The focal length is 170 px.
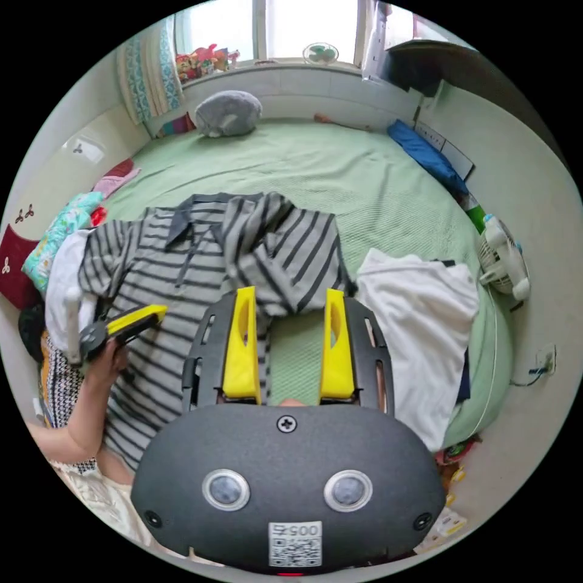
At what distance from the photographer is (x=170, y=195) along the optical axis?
47.6cm

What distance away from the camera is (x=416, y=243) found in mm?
389

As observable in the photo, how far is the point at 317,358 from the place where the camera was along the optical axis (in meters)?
0.282

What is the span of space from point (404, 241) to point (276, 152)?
65.5 centimetres

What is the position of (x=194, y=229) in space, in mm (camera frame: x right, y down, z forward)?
(-269, -178, 400)

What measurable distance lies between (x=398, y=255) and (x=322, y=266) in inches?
8.20

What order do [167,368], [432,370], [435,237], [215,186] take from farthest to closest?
1. [215,186]
2. [435,237]
3. [167,368]
4. [432,370]

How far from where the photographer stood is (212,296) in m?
0.319

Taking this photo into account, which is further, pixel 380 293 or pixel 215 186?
pixel 215 186

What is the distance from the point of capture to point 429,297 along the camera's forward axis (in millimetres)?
244

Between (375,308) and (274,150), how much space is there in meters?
0.797

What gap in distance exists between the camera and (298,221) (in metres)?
0.395

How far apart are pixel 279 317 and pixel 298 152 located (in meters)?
0.721

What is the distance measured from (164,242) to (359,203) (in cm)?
57.0

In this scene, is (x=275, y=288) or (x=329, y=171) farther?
(x=329, y=171)

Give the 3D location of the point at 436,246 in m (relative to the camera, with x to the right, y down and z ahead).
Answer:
(0.420, -0.140, 0.379)

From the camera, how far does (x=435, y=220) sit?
1.406ft

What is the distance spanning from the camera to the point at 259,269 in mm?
294

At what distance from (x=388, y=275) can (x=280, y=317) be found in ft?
0.700

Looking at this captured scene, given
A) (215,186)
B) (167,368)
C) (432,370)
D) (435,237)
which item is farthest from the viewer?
(215,186)

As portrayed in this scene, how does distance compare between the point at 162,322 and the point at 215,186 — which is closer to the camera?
the point at 162,322

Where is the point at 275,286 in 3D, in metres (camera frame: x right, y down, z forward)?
(-0.030, -0.014, 0.283)

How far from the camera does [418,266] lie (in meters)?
0.270
